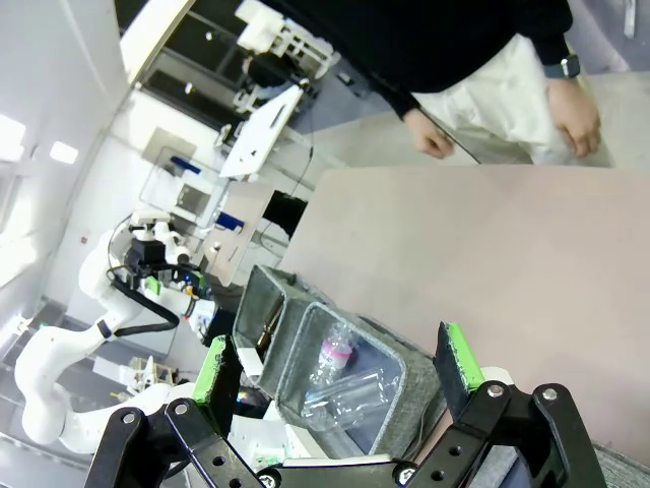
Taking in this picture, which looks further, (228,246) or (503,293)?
(228,246)

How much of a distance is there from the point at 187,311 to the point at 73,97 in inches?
113.71

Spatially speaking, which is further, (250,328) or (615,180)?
(250,328)

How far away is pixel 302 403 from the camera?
2.342ft

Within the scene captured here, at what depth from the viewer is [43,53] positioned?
2083 millimetres

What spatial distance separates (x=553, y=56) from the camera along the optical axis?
1.214ft

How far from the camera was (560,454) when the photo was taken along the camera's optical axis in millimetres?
67

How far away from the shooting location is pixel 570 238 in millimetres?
380

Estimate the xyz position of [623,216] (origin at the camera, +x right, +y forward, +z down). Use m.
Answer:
(0.342, 0.313, -0.044)

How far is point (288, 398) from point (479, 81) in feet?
2.223

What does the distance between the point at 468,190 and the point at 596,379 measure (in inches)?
15.09

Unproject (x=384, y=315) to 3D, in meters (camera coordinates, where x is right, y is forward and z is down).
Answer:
(0.124, 0.688, 0.115)

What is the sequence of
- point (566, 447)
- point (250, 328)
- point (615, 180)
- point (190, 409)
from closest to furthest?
point (566, 447) < point (190, 409) < point (615, 180) < point (250, 328)

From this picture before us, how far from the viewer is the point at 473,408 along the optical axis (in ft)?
0.288

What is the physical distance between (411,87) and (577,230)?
1.134 ft

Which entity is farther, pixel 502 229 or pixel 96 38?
pixel 96 38

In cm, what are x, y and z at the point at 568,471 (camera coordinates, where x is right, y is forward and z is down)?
(5.8, 6.1, 5.0)

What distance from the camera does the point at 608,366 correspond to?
284mm

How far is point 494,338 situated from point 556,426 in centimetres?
42.1

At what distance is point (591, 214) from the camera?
1.171ft

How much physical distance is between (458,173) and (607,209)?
319mm

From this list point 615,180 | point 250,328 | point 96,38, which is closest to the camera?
point 615,180

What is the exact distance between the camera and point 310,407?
27.40 inches
